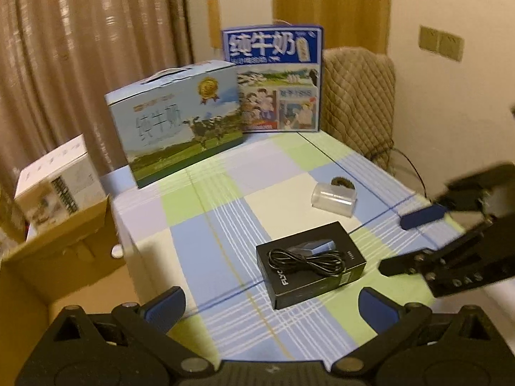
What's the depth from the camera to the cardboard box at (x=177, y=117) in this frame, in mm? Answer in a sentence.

The camera sees the cardboard box at (x=177, y=117) at a depth of 481 millimetres.

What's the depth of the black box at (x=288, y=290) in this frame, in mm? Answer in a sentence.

The camera sees the black box at (x=288, y=290) at a depth of 304 millimetres.

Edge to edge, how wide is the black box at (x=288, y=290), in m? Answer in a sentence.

For the black box at (x=288, y=290), the width is 0.086 metres.

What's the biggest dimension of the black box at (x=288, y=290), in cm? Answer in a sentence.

The longest measurement of the black box at (x=288, y=290) is around 12.9 centimetres.

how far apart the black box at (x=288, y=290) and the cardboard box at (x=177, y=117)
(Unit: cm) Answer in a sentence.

A straight line from the black box at (x=288, y=290) to the cardboard box at (x=177, y=117) would be 40.4 centimetres long.

